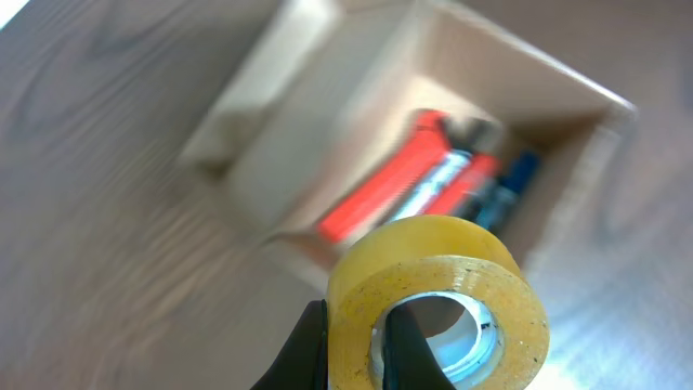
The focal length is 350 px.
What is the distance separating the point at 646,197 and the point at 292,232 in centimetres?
30.5

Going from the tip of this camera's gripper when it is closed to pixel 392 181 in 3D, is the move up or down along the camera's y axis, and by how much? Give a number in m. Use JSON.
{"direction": "up", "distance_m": 0.046}

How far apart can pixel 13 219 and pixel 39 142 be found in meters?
0.08

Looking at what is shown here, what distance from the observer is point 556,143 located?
0.950 feet

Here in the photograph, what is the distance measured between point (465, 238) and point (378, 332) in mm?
31

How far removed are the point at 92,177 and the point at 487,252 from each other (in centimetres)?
37.8

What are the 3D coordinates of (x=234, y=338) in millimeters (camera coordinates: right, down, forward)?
(-101, 125, 307)

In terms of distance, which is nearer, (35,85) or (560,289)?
(560,289)

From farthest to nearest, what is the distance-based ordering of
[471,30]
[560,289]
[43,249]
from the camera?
[43,249]
[560,289]
[471,30]

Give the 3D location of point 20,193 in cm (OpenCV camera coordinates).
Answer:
(-32.1, -0.2, 33.9)

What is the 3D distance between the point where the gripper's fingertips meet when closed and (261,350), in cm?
24.4

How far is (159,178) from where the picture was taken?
0.33 m

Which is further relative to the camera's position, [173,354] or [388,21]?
[388,21]

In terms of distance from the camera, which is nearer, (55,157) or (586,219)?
(586,219)

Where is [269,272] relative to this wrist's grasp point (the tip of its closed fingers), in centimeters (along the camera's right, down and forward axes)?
(-7.0, 3.4, 21.7)

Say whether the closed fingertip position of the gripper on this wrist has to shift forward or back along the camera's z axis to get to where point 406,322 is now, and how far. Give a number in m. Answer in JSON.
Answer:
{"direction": "back", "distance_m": 0.018}

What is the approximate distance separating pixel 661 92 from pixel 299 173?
1.071 feet

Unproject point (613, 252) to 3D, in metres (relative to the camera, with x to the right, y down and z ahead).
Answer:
(0.221, 0.048, 0.291)

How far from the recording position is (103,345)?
1.032ft

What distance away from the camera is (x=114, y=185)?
1.091 feet

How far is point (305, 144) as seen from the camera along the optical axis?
324mm

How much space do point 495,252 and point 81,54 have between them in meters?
0.44

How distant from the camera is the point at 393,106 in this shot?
12.67 inches

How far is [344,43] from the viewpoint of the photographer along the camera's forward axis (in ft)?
1.10

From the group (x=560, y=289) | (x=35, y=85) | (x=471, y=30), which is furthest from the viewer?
(x=35, y=85)

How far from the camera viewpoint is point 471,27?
22.9 centimetres

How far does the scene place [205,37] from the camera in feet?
1.13
